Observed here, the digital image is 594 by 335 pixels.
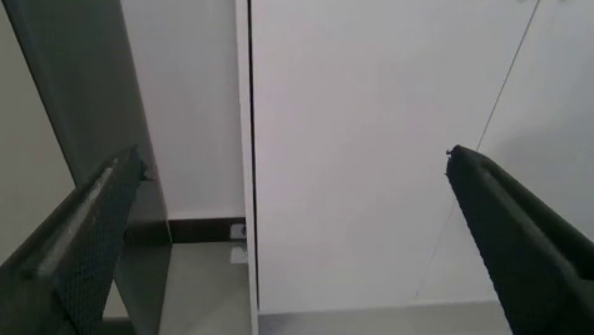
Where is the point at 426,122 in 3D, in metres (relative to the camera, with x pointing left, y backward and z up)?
(-0.115, -0.379, 0.040)

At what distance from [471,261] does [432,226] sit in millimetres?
103

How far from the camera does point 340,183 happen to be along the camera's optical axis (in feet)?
1.36

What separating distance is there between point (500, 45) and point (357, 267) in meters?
0.29

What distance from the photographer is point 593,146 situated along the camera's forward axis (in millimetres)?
428

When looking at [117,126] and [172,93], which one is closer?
[117,126]

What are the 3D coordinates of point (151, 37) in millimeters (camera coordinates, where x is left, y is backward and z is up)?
(193, -534, 172)

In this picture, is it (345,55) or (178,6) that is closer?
(345,55)

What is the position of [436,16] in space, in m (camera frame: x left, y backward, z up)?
(-0.104, -0.317, 0.112)

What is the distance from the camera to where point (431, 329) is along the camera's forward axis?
68.2 centimetres

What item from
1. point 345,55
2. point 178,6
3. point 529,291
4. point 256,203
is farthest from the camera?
point 178,6

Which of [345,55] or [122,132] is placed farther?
[122,132]

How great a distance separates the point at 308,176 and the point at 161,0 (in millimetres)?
301

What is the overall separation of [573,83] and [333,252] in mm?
284

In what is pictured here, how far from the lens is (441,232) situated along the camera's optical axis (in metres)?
0.49

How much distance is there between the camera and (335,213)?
442mm

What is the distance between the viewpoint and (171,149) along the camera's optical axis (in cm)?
64.7

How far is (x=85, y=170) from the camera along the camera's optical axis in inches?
15.09

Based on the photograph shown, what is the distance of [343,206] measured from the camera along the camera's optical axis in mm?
436

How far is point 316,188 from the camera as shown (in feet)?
1.36

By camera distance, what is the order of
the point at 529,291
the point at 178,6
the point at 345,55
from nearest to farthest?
the point at 529,291
the point at 345,55
the point at 178,6

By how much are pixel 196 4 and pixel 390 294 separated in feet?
1.50

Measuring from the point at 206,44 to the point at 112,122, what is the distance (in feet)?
0.56
